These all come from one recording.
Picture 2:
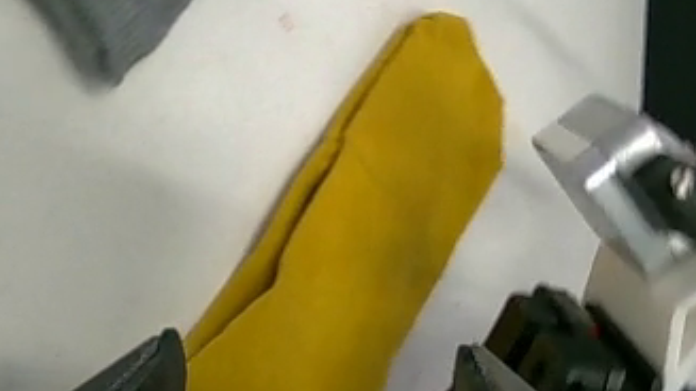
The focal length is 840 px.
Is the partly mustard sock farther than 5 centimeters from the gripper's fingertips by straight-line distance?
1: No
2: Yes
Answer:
2: Yes
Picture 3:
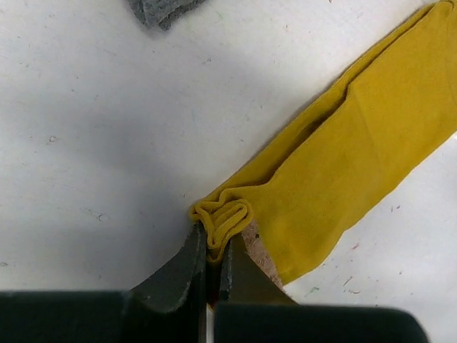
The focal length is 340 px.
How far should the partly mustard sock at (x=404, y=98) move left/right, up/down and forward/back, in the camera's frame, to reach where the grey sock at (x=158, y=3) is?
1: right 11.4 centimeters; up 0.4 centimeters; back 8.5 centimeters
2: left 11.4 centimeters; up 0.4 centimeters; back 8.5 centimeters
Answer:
2: left 11.4 centimeters; up 0.4 centimeters; back 8.5 centimeters
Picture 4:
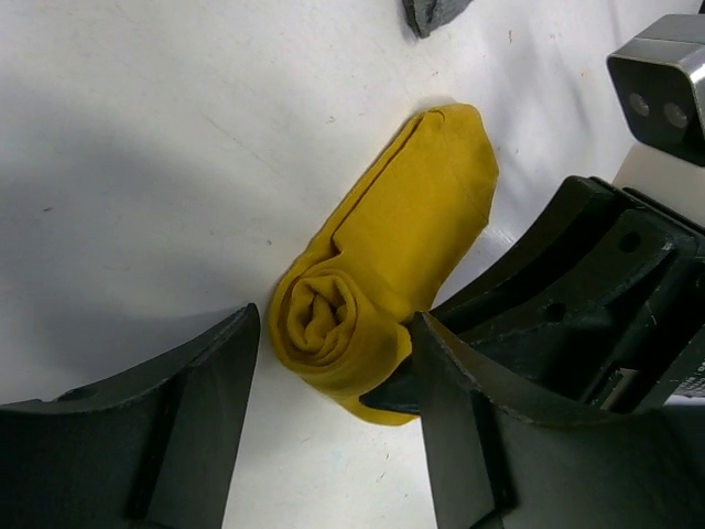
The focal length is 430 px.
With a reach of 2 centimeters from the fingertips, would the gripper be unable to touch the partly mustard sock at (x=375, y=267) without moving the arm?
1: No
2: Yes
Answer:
2: Yes
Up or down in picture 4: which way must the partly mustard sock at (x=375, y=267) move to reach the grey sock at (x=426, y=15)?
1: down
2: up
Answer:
2: up
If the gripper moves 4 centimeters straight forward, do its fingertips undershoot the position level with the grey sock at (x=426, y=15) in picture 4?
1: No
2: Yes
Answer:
2: Yes
